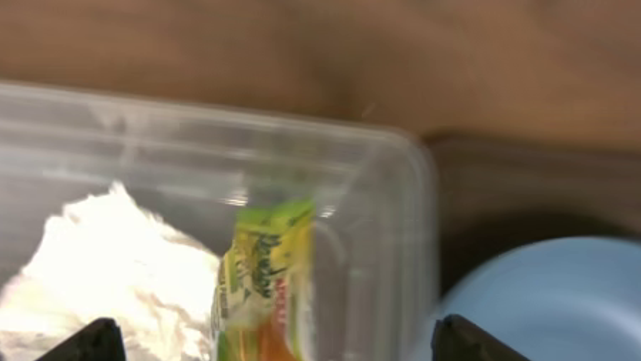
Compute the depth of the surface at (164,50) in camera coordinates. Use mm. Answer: ~310 mm
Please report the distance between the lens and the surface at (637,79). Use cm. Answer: ~33.7 cm
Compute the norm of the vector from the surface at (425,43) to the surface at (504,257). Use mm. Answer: ~164 mm
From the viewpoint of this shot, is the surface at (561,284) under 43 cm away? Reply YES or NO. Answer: YES
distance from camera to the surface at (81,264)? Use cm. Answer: ~23.1 cm
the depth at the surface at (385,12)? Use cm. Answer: ~33.6 cm
